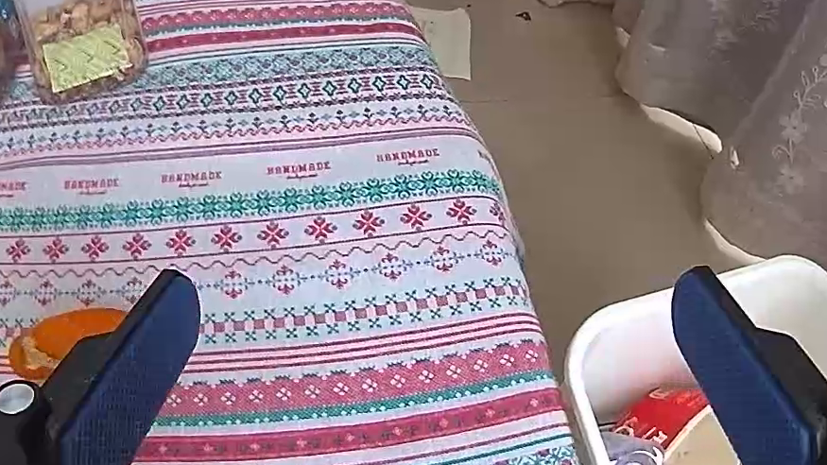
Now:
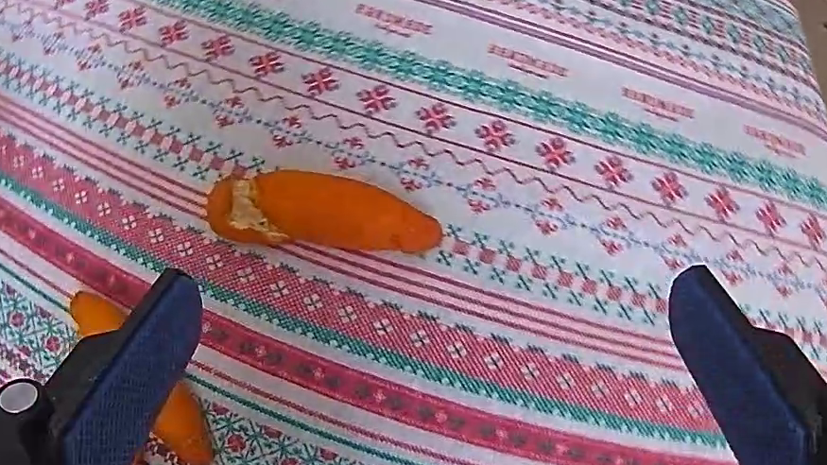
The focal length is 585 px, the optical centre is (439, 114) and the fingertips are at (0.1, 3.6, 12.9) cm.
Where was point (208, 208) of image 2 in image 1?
[11, 364]
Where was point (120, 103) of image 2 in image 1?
out of view
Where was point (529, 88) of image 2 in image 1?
[196, 197]
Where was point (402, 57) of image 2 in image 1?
[103, 210]
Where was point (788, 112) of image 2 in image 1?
[416, 128]
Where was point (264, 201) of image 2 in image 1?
[42, 345]
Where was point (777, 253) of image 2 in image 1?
[429, 241]
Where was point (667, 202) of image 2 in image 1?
[321, 240]
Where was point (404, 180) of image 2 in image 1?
[127, 297]
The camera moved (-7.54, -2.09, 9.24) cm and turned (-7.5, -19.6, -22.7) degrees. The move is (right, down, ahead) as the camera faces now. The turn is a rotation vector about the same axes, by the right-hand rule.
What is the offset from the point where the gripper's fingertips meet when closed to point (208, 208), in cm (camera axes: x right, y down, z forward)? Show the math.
In image 1: (11, 364)
Lens distortion: too large to triangulate
Depth ≈ 22.0 cm
Right of the camera ≈ -9.3 cm
Down from the camera ≈ 3.8 cm
Offset = (right, down, depth) - fingertips = (-9.3, 3.8, 22.0) - (0.1, 3.6, 12.9) = (-9.4, 0.2, 9.1) cm
Would closing now pinch that exact spot? no
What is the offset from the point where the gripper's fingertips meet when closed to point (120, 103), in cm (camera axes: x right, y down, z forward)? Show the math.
In image 1: out of view, so can't triangulate
Depth ≈ 25.6 cm
Right of the camera ≈ -15.7 cm
Down from the camera ≈ -0.5 cm
Offset = (right, down, depth) - fingertips = (-15.7, -0.5, 25.6) - (0.1, 3.6, 12.9) = (-15.8, -4.1, 12.7) cm
Would closing now pinch that exact spot? no
